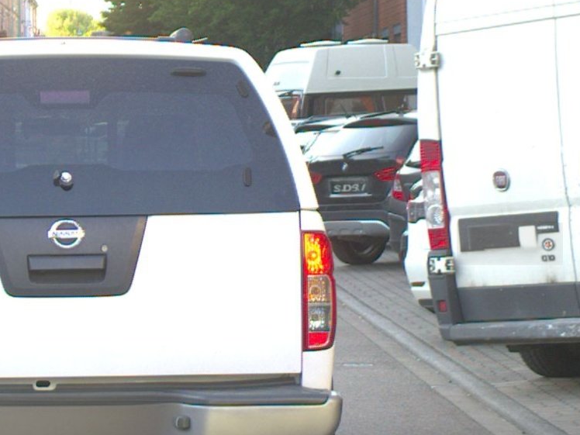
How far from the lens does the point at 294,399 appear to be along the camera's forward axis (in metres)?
8.24

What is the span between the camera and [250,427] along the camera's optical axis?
8.07 m

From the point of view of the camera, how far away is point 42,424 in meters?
8.12

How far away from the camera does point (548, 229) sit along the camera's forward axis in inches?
557

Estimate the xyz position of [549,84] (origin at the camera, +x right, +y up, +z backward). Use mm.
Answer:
(1358, 690, -14030)

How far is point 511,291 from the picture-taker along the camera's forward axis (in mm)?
14314

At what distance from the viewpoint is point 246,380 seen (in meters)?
8.18

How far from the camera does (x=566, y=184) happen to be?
1401 cm

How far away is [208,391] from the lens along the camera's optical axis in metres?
8.22

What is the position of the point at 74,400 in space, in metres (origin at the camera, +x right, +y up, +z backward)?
(-0.67, -0.56, -8.20)

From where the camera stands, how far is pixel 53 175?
9.62 meters

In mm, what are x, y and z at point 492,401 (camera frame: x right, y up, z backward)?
(1091, -983, -14435)
